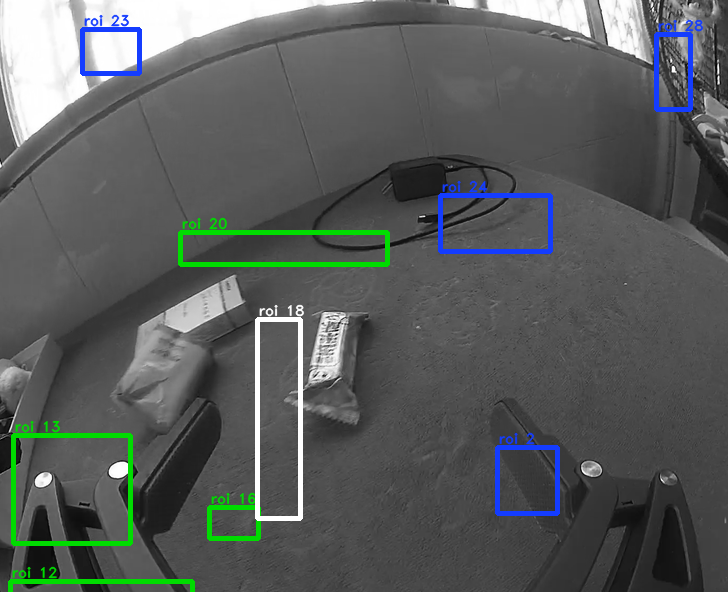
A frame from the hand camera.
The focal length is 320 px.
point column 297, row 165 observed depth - 43 centimetres
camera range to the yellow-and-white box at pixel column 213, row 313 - 25 centimetres
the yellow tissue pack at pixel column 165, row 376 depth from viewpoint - 19 centimetres
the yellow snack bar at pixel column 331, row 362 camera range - 18 centimetres
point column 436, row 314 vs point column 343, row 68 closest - Point column 436, row 314
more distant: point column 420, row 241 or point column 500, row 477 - Point column 420, row 241
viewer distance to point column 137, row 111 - 29 centimetres
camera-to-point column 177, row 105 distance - 32 centimetres
